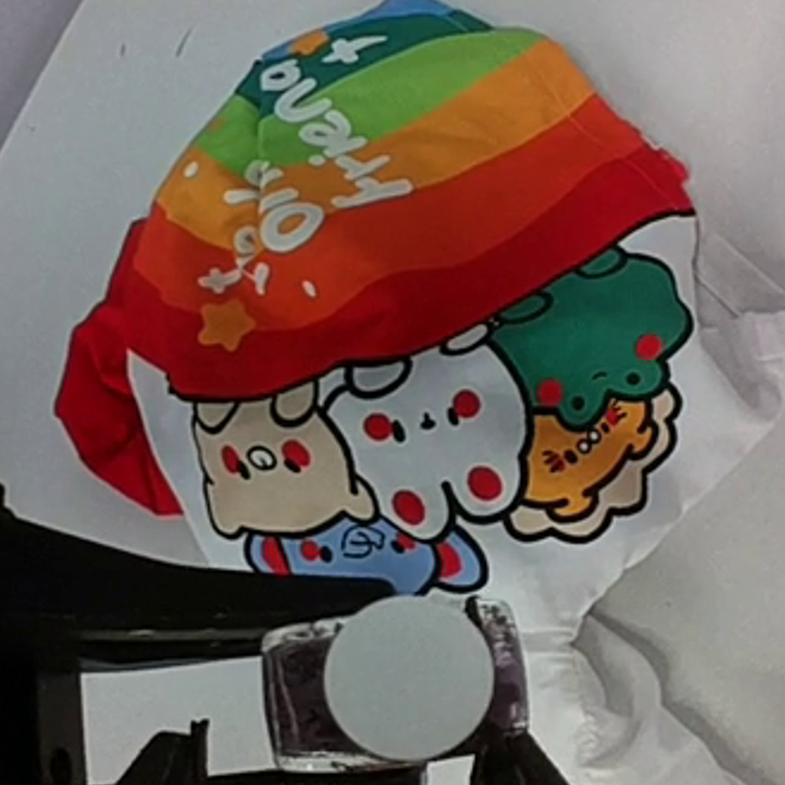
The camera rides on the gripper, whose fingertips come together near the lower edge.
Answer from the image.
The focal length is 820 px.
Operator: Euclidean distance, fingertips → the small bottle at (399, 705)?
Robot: Estimated at 0.8 cm.
